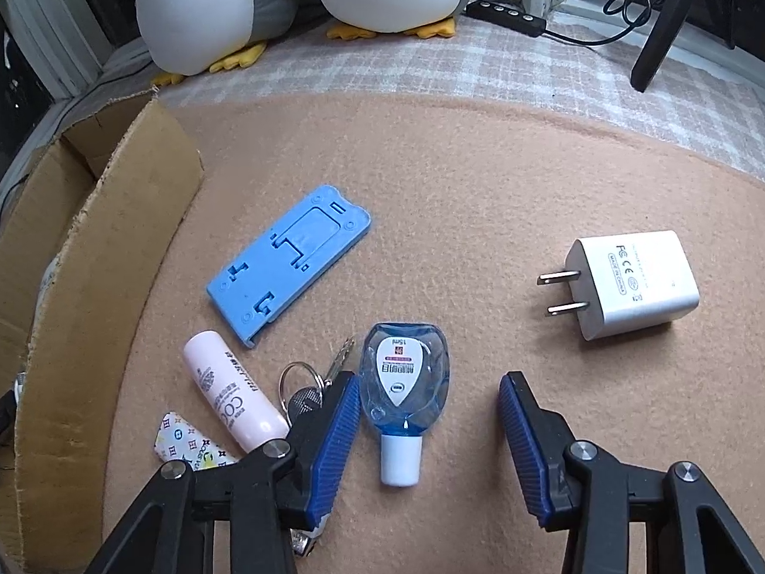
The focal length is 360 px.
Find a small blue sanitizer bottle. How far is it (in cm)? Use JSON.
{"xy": [405, 359], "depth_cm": 11.4}
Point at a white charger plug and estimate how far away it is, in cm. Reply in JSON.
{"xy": [630, 283], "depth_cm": 11.3}
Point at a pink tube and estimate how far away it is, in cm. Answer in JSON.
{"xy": [252, 420], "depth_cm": 10.8}
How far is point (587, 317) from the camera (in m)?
0.123
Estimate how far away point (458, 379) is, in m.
0.127
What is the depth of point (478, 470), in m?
0.113
